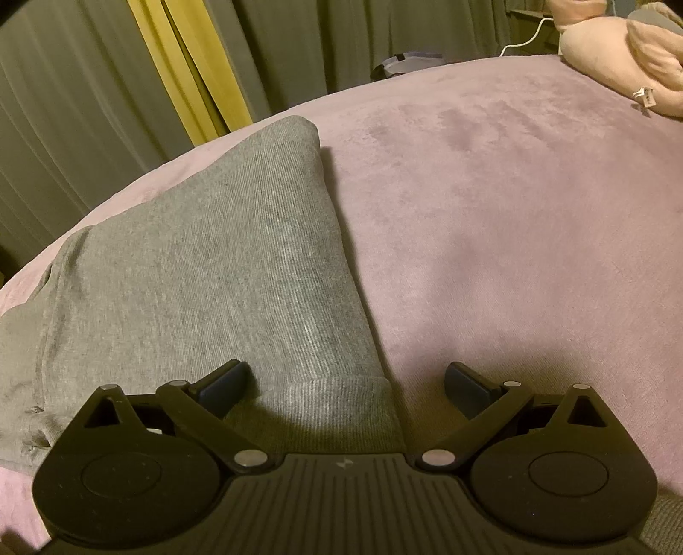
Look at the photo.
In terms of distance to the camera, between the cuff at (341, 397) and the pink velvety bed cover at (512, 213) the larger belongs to the pink velvety bed cover.
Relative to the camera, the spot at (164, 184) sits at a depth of 11.4 in.
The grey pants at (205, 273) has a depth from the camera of 6.9 in.
